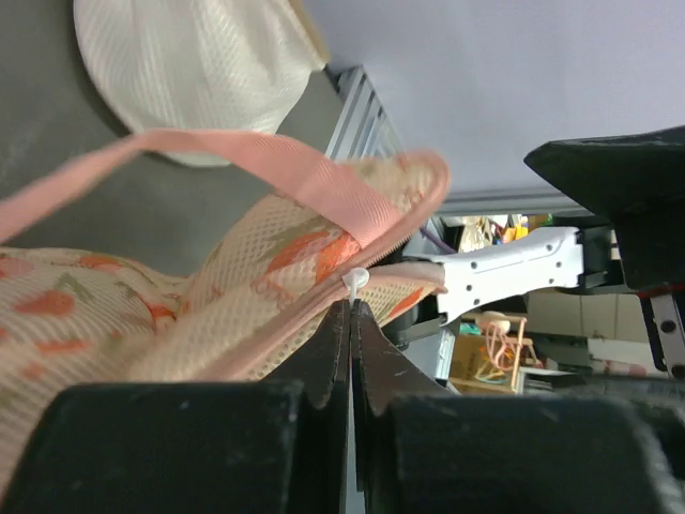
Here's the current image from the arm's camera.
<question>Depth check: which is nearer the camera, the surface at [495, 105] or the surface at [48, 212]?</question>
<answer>the surface at [48, 212]</answer>
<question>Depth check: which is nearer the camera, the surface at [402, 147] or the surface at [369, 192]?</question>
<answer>the surface at [369, 192]</answer>
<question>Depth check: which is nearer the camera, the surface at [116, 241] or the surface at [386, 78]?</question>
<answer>the surface at [116, 241]</answer>
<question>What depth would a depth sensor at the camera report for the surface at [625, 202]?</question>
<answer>19.6cm</answer>
